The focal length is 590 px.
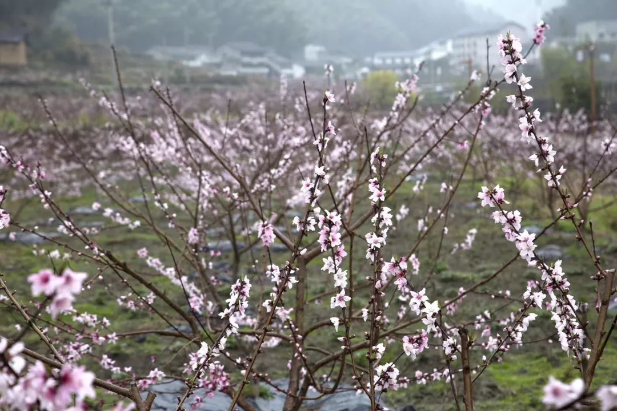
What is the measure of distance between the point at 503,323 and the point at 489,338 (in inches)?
18.5

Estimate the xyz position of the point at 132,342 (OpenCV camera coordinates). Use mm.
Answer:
(-1904, 1483, 6375)

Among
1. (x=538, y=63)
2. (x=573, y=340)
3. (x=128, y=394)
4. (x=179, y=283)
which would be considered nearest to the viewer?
(x=128, y=394)

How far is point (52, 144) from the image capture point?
58.4 ft

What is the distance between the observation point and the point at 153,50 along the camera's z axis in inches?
2479

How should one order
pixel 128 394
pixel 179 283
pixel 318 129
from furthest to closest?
pixel 318 129 → pixel 179 283 → pixel 128 394

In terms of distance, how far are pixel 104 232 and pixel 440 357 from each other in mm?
8043

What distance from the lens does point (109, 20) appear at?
104 feet

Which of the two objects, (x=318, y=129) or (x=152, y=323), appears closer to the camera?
(x=152, y=323)

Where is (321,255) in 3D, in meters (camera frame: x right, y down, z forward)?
(0.22, 0.80, 9.42)

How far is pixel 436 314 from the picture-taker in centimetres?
221

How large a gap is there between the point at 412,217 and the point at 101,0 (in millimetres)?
55338

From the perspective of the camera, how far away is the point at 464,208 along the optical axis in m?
13.1

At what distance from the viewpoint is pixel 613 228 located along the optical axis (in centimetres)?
1097

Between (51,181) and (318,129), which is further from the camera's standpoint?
(51,181)

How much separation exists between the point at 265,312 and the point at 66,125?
22.1 meters

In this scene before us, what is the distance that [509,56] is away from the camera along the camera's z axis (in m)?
2.33

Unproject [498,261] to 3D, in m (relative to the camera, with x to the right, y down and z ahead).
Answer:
(2.99, 0.89, 9.26)

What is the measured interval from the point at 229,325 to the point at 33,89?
3653 centimetres

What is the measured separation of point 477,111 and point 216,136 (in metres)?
9.08

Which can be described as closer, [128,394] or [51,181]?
[128,394]

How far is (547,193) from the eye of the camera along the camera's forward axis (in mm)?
11641

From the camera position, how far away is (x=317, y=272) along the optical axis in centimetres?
920
